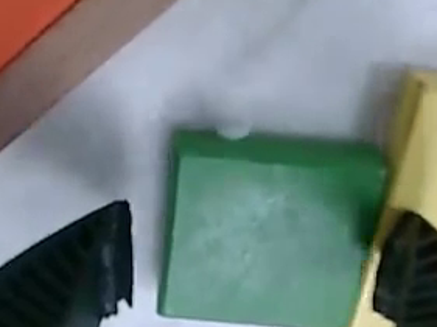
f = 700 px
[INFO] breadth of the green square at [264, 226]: 3.6cm
